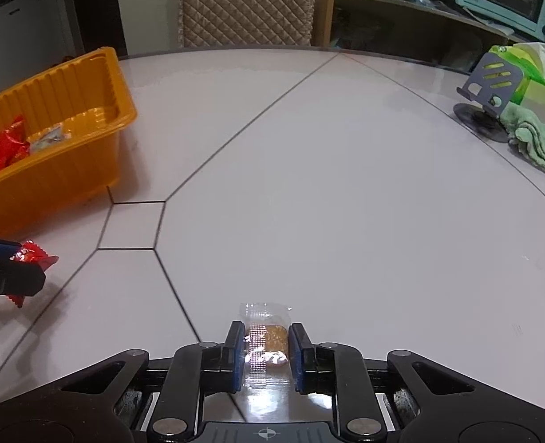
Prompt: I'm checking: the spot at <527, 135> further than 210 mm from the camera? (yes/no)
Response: Yes.

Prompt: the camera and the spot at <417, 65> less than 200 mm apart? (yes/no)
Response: No.

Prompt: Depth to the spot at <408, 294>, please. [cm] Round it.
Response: Roughly 20 cm.

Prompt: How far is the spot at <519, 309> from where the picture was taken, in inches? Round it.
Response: Roughly 7 in.

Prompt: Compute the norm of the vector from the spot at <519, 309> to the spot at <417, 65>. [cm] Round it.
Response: Roughly 44 cm.

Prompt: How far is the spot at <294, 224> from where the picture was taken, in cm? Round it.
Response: Roughly 23 cm.

